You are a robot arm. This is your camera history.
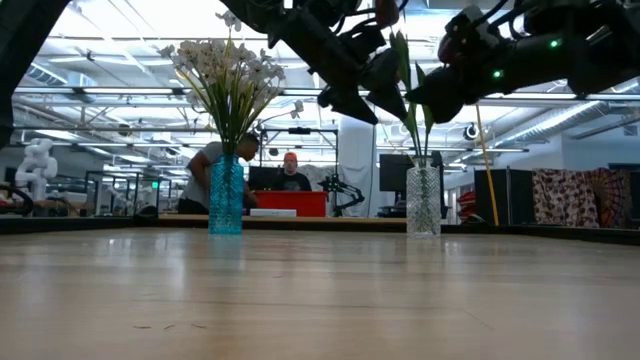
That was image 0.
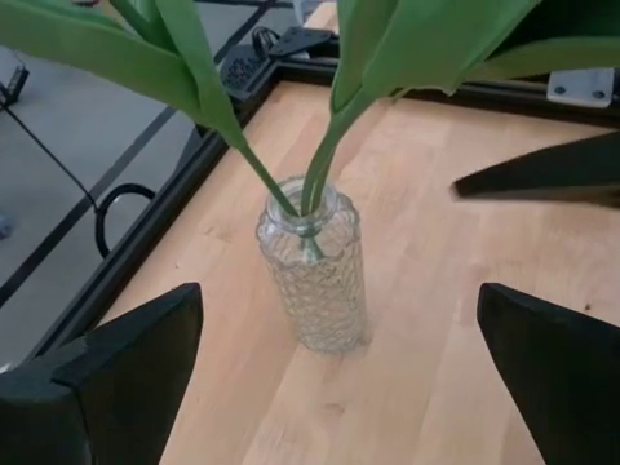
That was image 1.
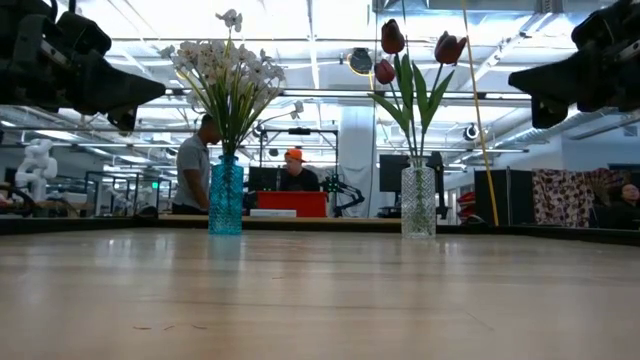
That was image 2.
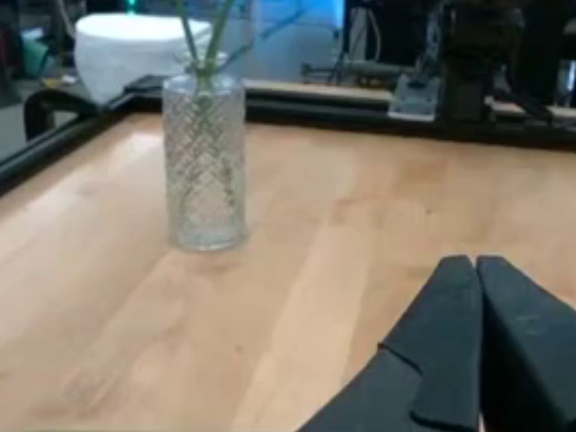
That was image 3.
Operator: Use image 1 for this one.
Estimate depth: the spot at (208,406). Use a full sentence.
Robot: Along the camera's viewing axis, the spot at (208,406) is 10.9 in out.
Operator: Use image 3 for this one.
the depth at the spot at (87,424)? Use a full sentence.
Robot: As far as I can tell, the spot at (87,424) is 13.9 in from the camera.
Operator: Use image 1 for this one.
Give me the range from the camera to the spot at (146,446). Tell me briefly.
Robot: The scene depth at the spot at (146,446) is 3.0 in.
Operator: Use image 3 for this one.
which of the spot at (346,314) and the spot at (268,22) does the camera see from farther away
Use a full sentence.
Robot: As for the spot at (346,314) and the spot at (268,22), the farther away is the spot at (268,22).
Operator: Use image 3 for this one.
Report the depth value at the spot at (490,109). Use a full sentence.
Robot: The camera's distance to the spot at (490,109) comes out to 29.2 in.
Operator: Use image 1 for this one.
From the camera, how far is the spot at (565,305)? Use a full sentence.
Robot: Seen from the camera, the spot at (565,305) lies at a depth of 11.2 in.
